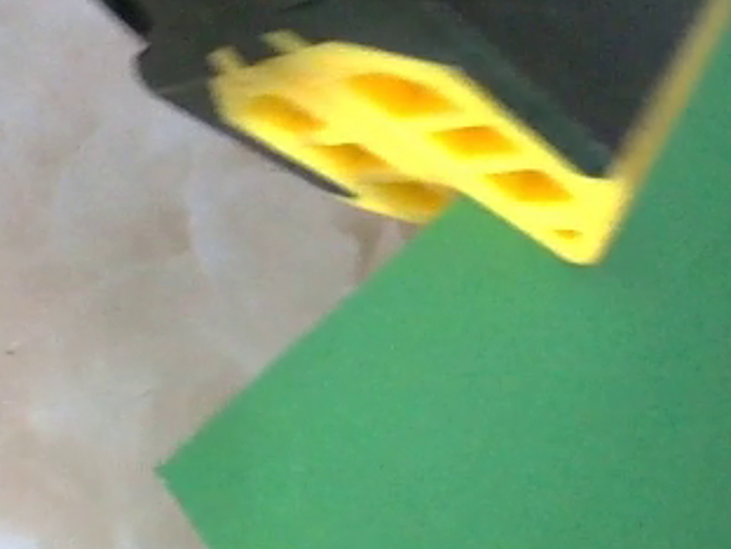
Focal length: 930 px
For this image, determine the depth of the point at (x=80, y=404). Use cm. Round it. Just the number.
17

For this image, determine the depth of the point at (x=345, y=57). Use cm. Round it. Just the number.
9

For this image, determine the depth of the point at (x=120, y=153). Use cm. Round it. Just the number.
18

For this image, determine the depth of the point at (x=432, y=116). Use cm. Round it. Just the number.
10

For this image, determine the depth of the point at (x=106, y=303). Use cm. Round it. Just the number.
17

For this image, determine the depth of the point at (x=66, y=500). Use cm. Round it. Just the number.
16

